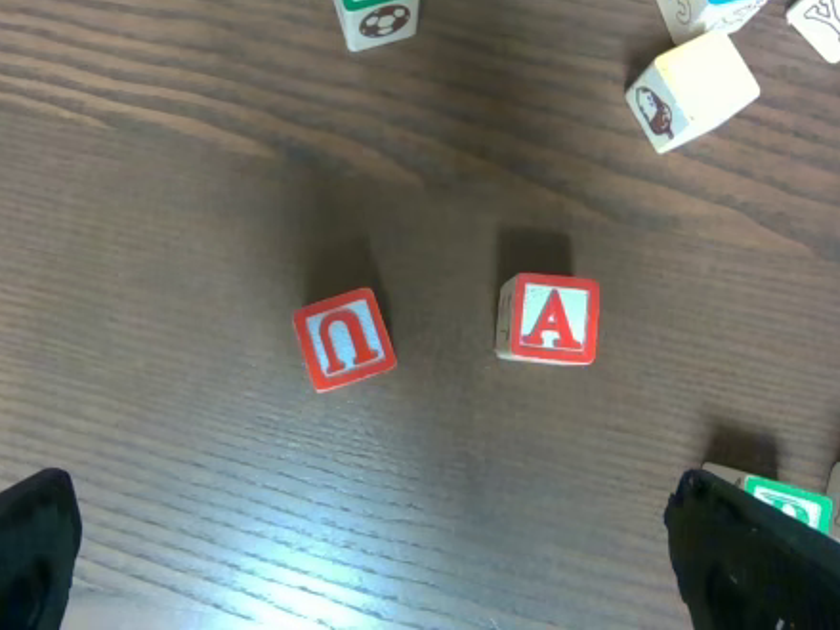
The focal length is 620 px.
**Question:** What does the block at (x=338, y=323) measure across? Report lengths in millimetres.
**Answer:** 30mm or so.

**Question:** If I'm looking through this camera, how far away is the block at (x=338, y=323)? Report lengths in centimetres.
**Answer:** Roughly 21.7cm from the viewpoint.

